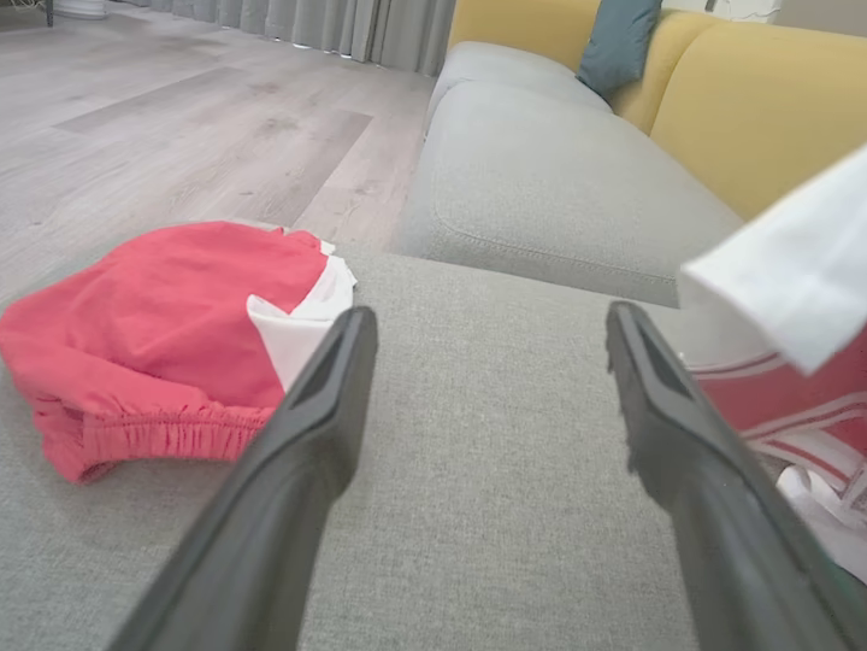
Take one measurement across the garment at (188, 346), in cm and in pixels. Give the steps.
Physical size ≈ 19.5 cm
Edge pixels: (34, 415), (350, 275)
Size in the image = √((350 − 34)² + (415 − 275)²) = 346 px
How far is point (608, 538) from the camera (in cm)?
27.3
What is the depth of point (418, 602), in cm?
22.9
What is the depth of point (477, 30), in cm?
279.4
